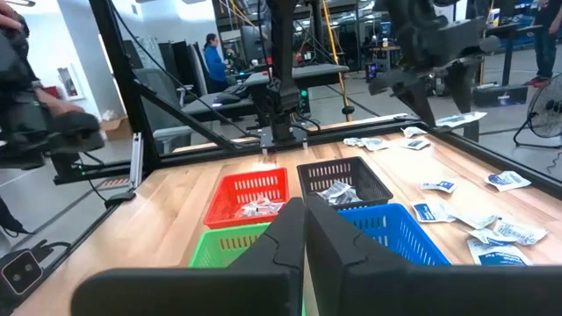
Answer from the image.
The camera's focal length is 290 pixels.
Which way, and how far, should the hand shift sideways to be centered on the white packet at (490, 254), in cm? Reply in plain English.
The TCP must translate sideways to align with the white packet at (490, 254), by 21.8 centimeters to the right.
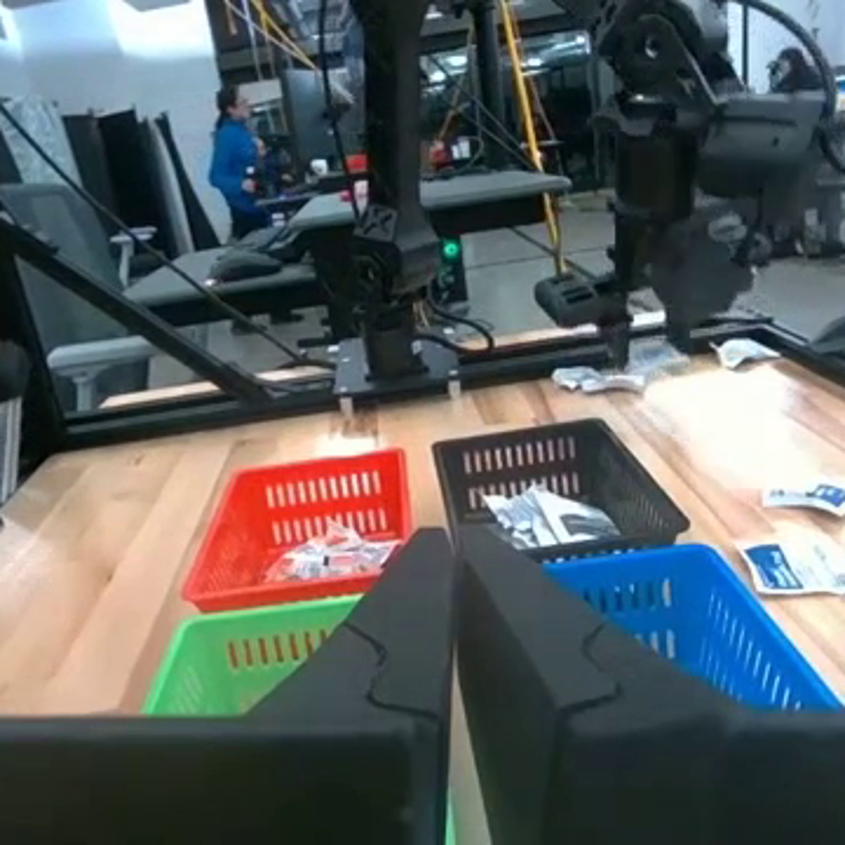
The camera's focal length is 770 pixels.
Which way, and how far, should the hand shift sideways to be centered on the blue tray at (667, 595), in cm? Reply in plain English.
The TCP must translate sideways to align with the blue tray at (667, 595), by 11.3 centimeters to the right.
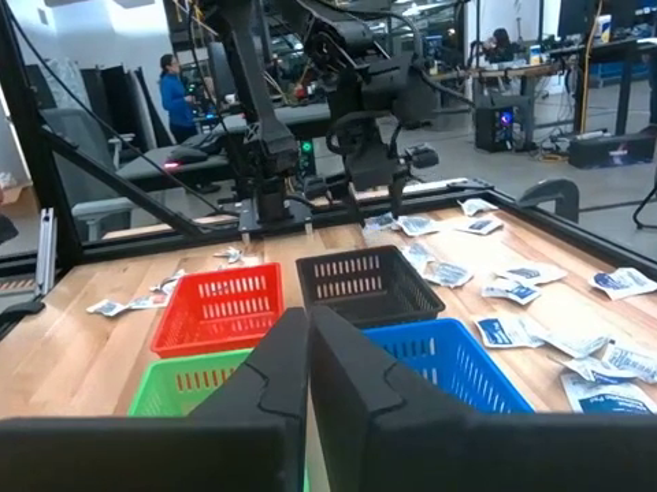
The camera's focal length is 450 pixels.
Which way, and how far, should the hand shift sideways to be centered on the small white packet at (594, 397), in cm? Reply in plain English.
The TCP must translate sideways to align with the small white packet at (594, 397), by 22.0 centimeters to the right.
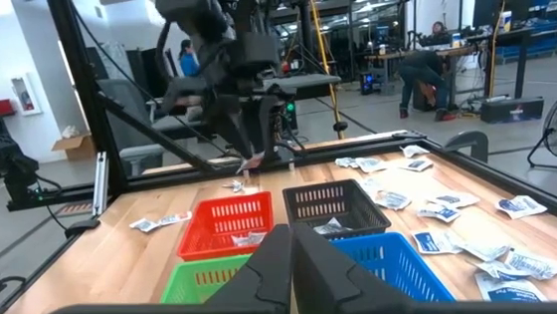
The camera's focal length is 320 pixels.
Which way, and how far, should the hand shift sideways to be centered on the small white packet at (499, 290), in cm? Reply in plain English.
The TCP must translate sideways to align with the small white packet at (499, 290), by 22.0 centimeters to the right.
